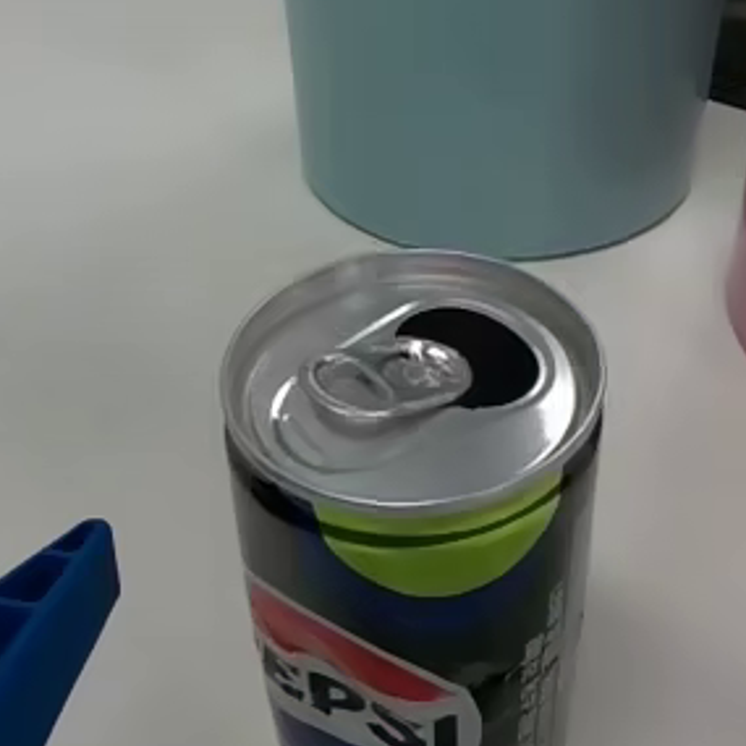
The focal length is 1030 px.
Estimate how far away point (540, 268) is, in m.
0.334
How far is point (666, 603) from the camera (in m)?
0.229
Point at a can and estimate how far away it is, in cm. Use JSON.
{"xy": [412, 493], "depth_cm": 12.2}
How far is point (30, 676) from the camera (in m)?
0.119
